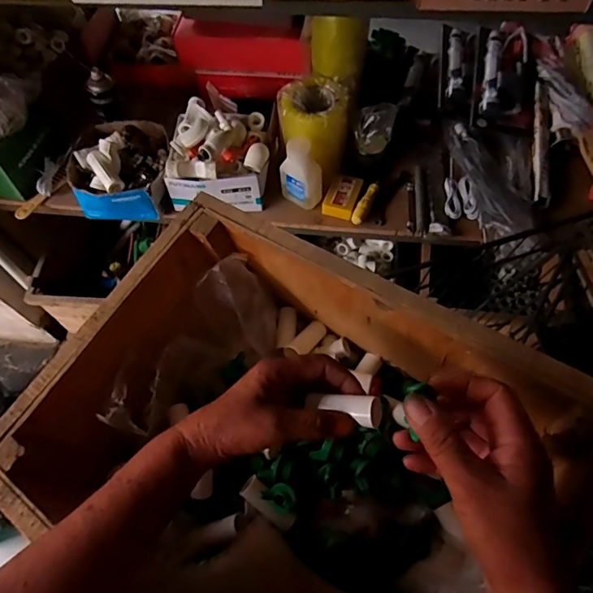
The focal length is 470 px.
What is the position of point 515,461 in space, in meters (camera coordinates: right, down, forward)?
(0.120, 0.091, 0.258)

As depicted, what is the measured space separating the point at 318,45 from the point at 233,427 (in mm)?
900

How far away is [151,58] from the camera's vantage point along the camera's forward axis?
4.016 feet

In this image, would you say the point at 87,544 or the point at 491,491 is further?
the point at 87,544

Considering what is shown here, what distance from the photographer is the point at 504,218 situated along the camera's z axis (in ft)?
3.195

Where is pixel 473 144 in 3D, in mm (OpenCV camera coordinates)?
(412, -353, 1090)

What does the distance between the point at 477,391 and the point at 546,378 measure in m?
0.063

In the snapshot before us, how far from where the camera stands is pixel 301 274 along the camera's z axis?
431mm

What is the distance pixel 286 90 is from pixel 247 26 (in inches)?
10.78

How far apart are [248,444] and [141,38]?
4.352 feet

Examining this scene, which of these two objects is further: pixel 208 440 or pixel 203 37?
pixel 203 37

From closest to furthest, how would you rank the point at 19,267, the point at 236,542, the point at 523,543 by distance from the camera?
the point at 523,543, the point at 236,542, the point at 19,267

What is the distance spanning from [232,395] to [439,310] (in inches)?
6.71

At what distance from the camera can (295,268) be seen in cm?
42.6

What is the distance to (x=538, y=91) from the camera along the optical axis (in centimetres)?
115.7

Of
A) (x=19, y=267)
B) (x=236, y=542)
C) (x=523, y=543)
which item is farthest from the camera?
(x=19, y=267)

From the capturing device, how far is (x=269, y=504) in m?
0.429

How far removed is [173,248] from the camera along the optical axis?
44.9 cm

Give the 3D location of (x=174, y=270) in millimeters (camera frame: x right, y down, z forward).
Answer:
(-118, -26, 454)

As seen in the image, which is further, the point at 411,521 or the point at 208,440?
the point at 411,521

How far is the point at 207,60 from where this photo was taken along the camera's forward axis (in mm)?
1181

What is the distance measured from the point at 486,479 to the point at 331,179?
2.799 ft

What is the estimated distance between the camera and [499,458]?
0.265 m
